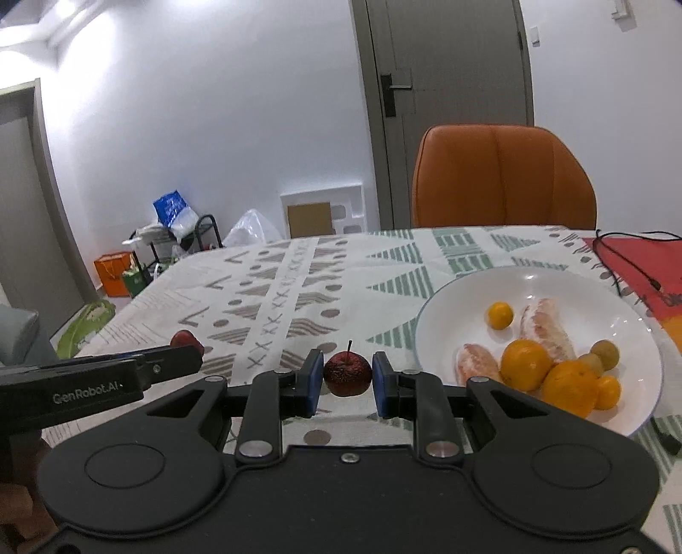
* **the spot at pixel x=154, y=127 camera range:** 1.55 metres
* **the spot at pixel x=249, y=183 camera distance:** 1.70 metres
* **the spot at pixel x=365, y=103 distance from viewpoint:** 1.43 metres
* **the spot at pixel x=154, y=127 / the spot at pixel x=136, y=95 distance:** 0.30 metres
